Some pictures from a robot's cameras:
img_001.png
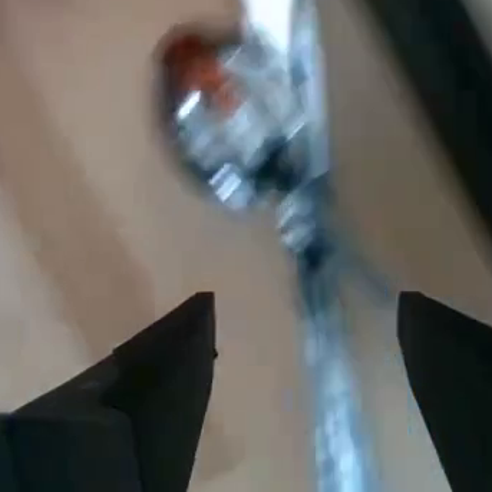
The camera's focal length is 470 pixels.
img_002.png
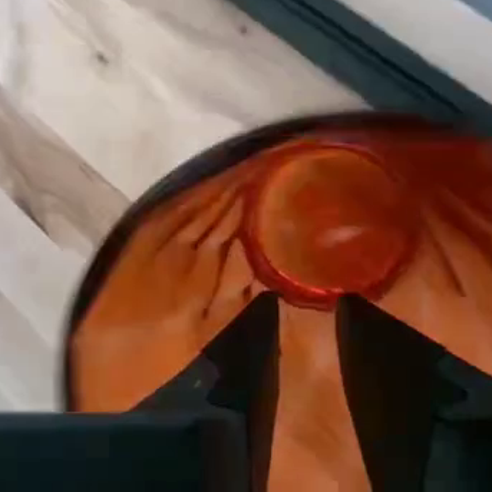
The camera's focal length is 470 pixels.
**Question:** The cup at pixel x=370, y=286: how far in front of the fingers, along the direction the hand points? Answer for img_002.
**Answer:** 62 millimetres

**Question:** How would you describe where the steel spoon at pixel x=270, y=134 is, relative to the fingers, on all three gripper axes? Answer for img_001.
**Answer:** 9 millimetres left; 35 millimetres up; 41 millimetres forward

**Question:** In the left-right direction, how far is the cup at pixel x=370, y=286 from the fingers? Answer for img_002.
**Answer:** 29 millimetres right

